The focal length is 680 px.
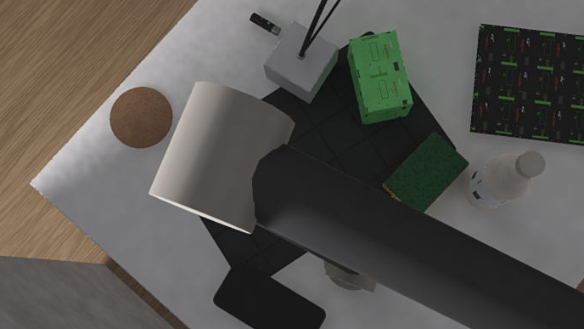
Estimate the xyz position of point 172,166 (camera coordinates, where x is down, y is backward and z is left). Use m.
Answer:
(0.001, -0.379, 0.066)

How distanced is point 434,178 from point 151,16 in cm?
111.0

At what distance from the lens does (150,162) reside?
1034 millimetres

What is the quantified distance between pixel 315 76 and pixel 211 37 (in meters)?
0.196

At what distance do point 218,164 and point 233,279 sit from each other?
25.30 inches

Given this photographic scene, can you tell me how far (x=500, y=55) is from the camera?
1.031m

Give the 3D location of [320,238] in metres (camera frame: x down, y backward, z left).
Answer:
(0.042, -0.388, -0.016)

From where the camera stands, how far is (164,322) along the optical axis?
1.661 m

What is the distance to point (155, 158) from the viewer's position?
3.396 ft

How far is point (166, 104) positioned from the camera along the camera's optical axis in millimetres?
1045

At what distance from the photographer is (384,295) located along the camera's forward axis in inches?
38.95

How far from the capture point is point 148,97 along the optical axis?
1048 mm

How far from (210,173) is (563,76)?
0.806 meters

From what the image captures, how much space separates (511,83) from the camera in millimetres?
1023

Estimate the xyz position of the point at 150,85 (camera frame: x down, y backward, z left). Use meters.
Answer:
(-0.123, -1.055, 0.220)

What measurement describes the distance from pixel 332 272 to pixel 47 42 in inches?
51.40

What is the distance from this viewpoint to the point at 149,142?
3.398ft

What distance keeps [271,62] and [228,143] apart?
62.4cm
